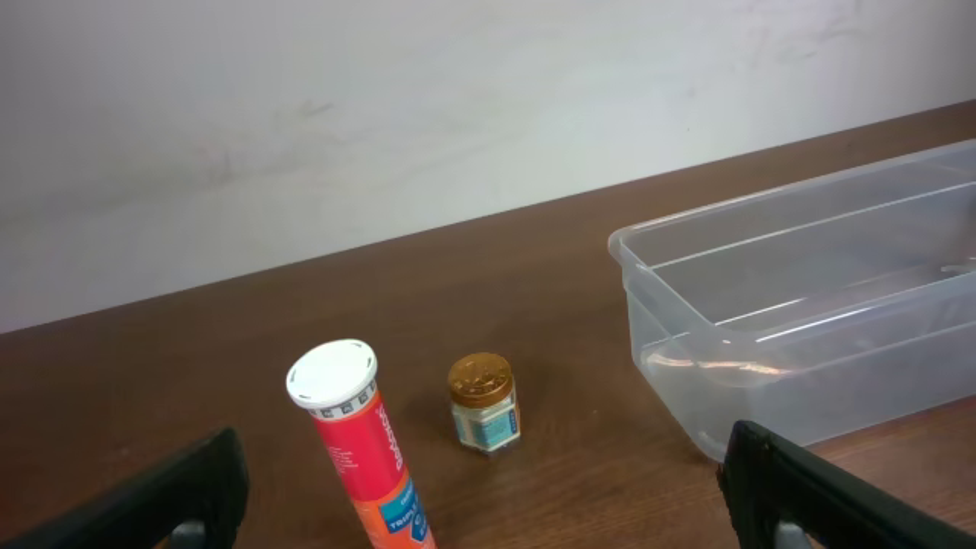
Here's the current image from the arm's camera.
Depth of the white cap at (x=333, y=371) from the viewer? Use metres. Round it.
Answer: The distance between the lens and the white cap at (x=333, y=371) is 0.18 m.
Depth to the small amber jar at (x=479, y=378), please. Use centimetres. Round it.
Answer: In camera coordinates, the small amber jar at (x=479, y=378) has a depth of 29 cm.
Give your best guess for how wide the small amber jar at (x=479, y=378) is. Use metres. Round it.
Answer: The width of the small amber jar at (x=479, y=378) is 0.04 m.
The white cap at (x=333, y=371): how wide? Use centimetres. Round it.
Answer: The true width of the white cap at (x=333, y=371) is 3 cm.
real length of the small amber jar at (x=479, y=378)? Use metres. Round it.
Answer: The estimated length of the small amber jar at (x=479, y=378) is 0.06 m.
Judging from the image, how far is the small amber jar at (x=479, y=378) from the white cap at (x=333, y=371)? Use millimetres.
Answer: distance from the small amber jar at (x=479, y=378) to the white cap at (x=333, y=371) is roughly 127 mm
